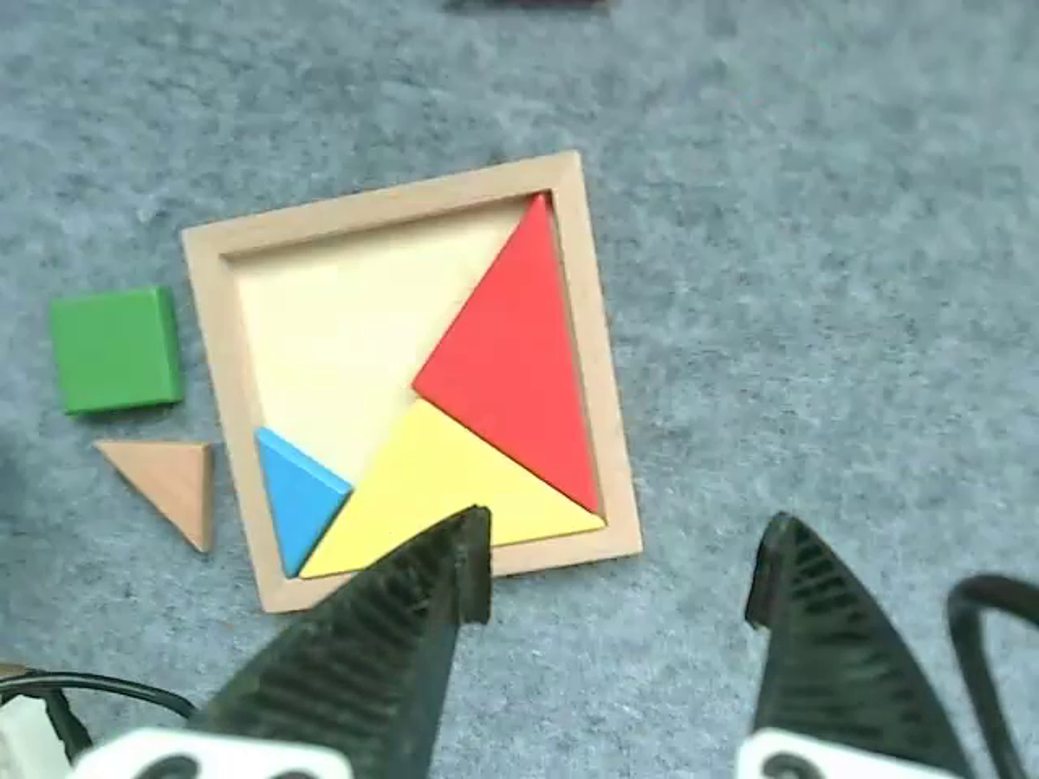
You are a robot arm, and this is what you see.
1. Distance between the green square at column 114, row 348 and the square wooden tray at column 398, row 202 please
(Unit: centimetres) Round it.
10 cm
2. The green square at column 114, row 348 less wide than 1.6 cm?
no
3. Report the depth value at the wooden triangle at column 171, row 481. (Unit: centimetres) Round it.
23 cm
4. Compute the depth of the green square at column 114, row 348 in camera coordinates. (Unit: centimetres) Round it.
23 cm
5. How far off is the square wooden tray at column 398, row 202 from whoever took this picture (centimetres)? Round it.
22 cm
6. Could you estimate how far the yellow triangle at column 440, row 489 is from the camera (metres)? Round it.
0.22 m
